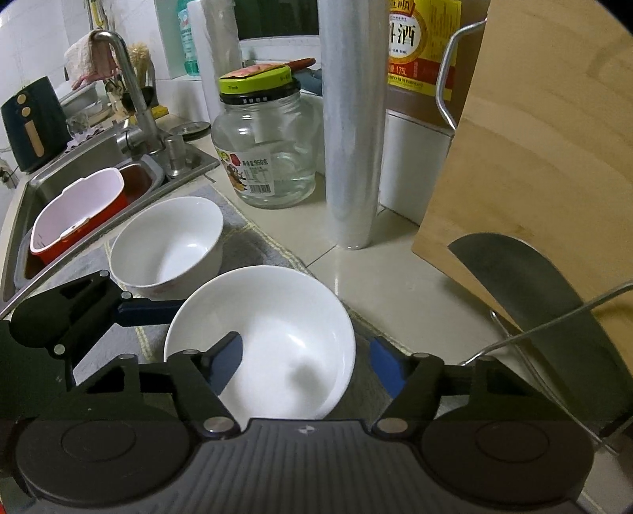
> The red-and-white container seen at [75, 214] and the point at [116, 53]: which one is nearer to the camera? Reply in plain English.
The point at [116, 53] is closest.
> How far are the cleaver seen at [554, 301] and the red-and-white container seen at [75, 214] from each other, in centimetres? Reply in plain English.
Around 66.9 cm, point to point.
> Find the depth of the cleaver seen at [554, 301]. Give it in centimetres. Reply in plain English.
Approximately 11.7 cm.
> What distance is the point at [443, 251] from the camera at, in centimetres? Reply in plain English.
The camera is 17.4 cm from the point at [443, 251].
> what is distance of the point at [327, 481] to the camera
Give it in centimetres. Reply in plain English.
Its depth is about 3.9 cm.
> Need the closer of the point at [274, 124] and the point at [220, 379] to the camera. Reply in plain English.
The point at [220, 379] is closer to the camera.
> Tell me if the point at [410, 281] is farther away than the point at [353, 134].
yep
